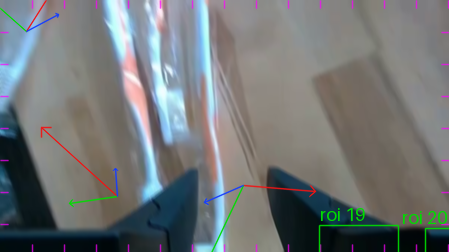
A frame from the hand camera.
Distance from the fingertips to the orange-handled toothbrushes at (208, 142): 4.0 cm.
